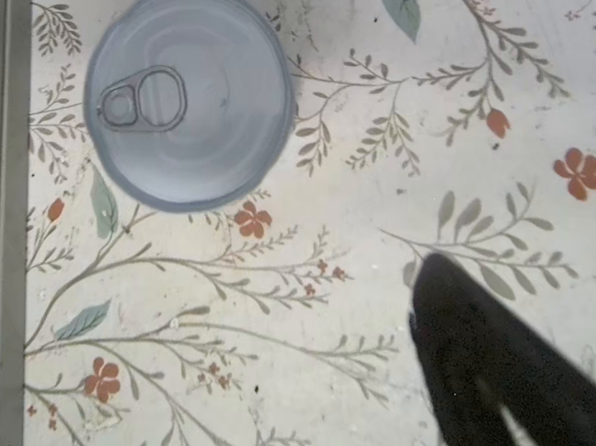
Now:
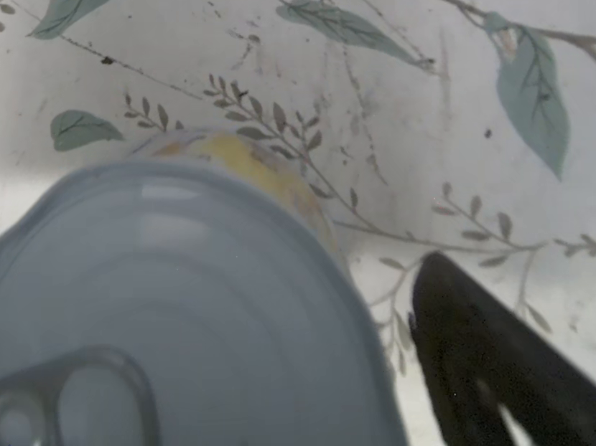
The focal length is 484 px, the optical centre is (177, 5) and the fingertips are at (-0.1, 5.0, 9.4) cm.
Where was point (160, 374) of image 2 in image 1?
[187, 73]
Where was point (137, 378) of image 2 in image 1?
[176, 76]
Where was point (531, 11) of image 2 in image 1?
out of view
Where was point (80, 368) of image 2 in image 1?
[150, 75]
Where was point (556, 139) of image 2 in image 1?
[413, 21]
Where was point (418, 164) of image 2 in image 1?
[335, 38]
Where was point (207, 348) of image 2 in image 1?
[208, 61]
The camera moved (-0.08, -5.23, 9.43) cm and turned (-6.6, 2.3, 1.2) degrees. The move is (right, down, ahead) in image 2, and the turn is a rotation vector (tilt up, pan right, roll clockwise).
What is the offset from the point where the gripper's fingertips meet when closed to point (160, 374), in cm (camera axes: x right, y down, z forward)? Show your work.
In image 1: (187, 73)
Lens distortion: small
Corrected for the turn = (187, 73) rotated by (6.6, -2.3, -1.2) degrees = (168, 17)
Parallax in y = 17 − 374 = -357 px
Pixels from centre = 17 − 5 = 12 px
Depth = (focal length × move down − pixels from centre × move ahead) / parallax = (484 × (-5.23) − 12 × 9.43) / (-357) = (-2531.32 − 113.16) / (-357) = -2644.48 / (-357) = 7.4 cm
Right of the camera ≈ -0.2 cm
Down from the camera ≈ 5.3 cm
Offset = (right, down, depth) − fingertips = (-0.2, 5.3, 7.4) − (-0.1, 5.0, 9.4) = (-0.1, 0.3, -2.0) cm
Between the fingers? yes
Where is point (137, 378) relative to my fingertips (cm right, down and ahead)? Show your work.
In image 1: (176, 76)
Lens distortion: small
Corrected for the turn = (176, 76) rotated by (6.6, -2.3, -1.2) degrees = (158, 20)
Parallax in y = 20 − 378 = -358 px
Pixels from centre = 20 − 5 = 15 px
Depth = (focal length × move down − pixels from centre × move ahead) / parallax = (484 × (-5.23) − 15 × 9.43) / (-358) = (-2531.32 − 141.45) / (-358) = -2672.77 / (-358) = 7.5 cm
Right of the camera ≈ -0.6 cm
Down from the camera ≈ 5.4 cm
Offset = (right, down, depth) − fingertips = (-0.6, 5.4, 7.5) − (-0.1, 5.0, 9.4) = (-0.5, 0.4, -1.9) cm
Between the fingers? yes
